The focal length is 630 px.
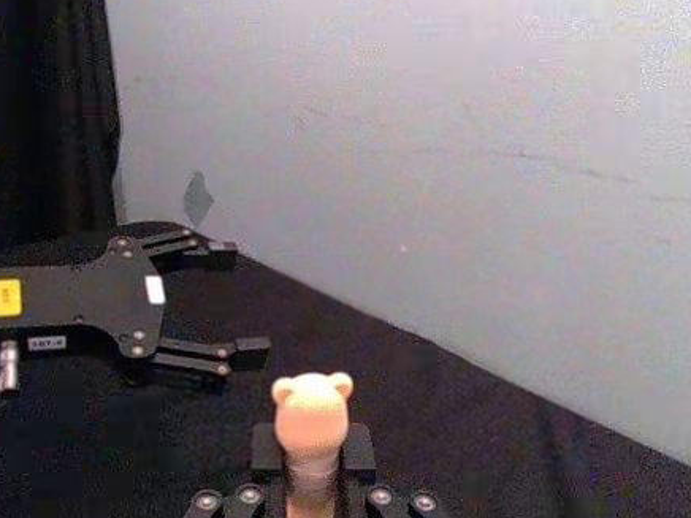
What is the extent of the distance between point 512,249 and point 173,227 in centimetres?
48.8

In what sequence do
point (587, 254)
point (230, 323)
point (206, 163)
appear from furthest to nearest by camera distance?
1. point (206, 163)
2. point (230, 323)
3. point (587, 254)

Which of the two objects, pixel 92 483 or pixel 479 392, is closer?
pixel 92 483

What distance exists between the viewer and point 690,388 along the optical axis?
430mm

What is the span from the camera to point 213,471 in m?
0.392

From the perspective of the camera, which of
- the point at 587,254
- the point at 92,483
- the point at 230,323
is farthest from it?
the point at 230,323

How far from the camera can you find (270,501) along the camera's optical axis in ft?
0.443

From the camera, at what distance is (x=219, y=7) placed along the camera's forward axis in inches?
26.41

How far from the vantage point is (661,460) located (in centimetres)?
43.4

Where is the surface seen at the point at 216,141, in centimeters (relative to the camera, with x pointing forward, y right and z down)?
(73.7, -15.6, -14.1)

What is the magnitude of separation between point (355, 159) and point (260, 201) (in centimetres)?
16.1

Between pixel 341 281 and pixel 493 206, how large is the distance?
196mm

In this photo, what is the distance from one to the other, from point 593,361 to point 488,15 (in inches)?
10.37

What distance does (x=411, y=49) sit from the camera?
0.515 meters

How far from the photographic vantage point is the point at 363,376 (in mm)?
509

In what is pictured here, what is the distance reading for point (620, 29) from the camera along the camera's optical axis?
0.404m

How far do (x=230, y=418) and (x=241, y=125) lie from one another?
0.366m

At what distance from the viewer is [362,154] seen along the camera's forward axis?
58.1 cm

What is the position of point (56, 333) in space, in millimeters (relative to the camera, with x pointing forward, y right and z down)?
(293, -141, 37)

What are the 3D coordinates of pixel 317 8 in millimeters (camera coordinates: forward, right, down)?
(574, -26, -233)

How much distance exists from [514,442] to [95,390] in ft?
1.010

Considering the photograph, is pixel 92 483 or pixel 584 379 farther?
pixel 584 379
